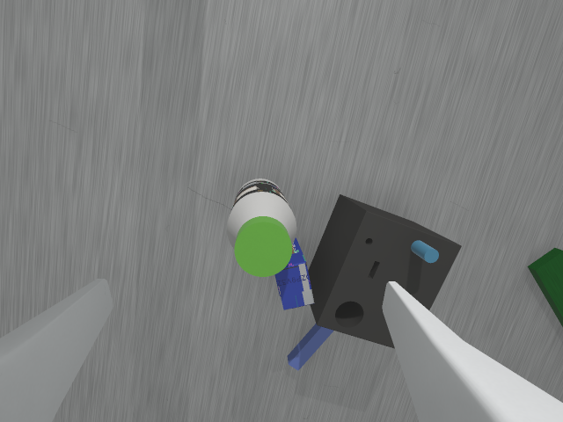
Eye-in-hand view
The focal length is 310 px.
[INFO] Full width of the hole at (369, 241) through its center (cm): 0.5 cm
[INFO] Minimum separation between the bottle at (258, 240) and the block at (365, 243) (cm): 4.4 cm
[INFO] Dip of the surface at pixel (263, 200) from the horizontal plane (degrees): 70°
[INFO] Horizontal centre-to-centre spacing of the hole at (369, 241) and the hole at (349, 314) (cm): 5.9 cm
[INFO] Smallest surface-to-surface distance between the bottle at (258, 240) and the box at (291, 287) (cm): 1.8 cm
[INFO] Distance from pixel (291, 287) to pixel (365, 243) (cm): 6.5 cm
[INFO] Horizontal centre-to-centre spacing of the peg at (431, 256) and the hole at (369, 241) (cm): 3.7 cm
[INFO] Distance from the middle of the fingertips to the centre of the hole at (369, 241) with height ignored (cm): 8.6 cm
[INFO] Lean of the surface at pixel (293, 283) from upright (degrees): 90°
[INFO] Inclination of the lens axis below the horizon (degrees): 77°
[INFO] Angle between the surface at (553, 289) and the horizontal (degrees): 1°
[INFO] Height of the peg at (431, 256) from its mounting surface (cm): 1.9 cm
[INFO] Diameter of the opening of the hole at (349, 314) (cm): 2.2 cm
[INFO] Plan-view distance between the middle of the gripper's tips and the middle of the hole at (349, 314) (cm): 10.3 cm
